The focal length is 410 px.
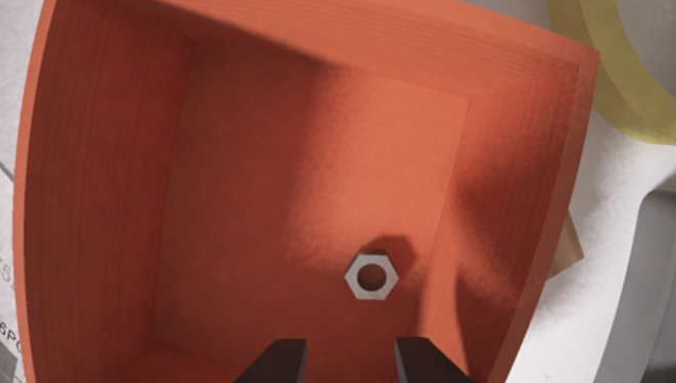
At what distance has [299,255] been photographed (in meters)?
0.145

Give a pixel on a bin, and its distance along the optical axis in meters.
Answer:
[271,181], 0.142 meters

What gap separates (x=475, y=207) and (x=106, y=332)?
119mm

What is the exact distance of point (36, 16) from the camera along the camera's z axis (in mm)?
141

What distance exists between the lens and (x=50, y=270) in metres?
0.081

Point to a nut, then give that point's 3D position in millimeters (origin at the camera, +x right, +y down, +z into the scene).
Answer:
[378,286], at (14, 33, 140)

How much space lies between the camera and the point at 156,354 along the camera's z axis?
0.144 m

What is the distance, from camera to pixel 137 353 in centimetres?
13.8

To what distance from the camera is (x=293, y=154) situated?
0.460ft

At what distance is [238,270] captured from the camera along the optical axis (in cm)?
14.7

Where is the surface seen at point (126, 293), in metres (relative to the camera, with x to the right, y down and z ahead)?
(-0.073, 0.035, 0.124)

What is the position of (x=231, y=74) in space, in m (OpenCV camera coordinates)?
(-0.038, -0.042, 0.137)

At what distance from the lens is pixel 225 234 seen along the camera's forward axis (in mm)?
146

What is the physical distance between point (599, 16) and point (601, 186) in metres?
0.067
